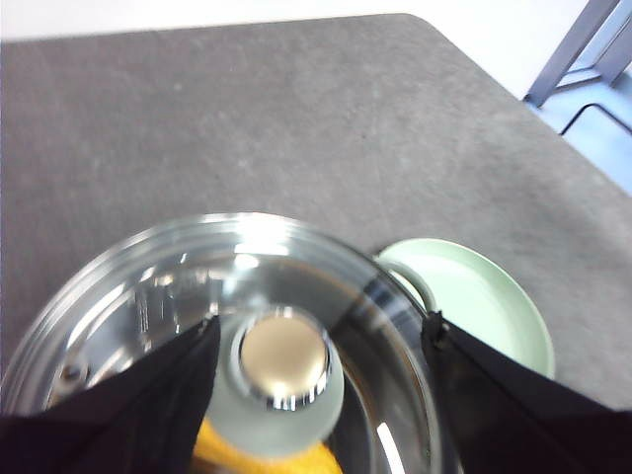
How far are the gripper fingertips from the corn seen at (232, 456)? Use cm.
10.4 centimeters, roughly.
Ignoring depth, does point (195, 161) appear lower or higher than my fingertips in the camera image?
In the camera image, point (195, 161) appears higher than the fingertips.
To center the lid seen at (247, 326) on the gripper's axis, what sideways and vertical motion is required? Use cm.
Aligning the claw with the lid seen at (247, 326) in gripper coordinates takes 3.5 centimeters to the left and 3.9 centimeters down.
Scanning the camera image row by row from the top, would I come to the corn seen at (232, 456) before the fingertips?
No.
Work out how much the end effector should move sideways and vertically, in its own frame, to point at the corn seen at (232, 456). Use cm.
Move 4.0 centimeters to the left and 8.8 centimeters down.
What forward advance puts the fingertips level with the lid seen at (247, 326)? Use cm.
6.4 centimeters from the fingertips.
